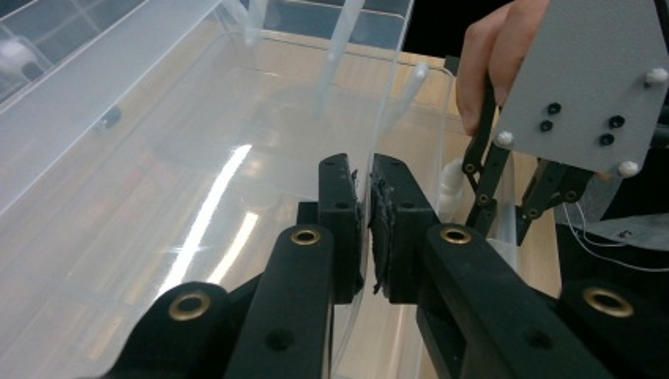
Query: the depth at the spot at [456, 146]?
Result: Close to 378 millimetres.
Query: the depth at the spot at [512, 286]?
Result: Close to 61 millimetres.
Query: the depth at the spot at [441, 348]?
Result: Close to 71 millimetres.
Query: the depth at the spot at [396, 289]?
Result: Close to 89 millimetres.
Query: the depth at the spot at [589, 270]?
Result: Close to 327 millimetres.
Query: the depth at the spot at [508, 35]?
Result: Close to 160 millimetres.
